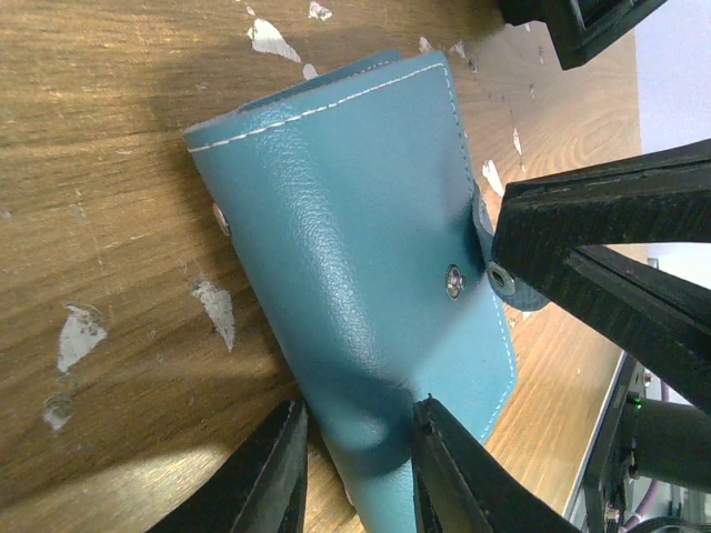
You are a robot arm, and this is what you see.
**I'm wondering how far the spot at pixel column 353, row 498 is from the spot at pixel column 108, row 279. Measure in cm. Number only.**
7.0

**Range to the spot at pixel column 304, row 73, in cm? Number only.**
10.1

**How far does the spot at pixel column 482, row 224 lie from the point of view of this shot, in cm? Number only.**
11.2

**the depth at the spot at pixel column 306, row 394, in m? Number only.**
0.087

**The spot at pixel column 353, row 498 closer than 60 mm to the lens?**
No

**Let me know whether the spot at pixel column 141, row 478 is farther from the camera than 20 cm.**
No

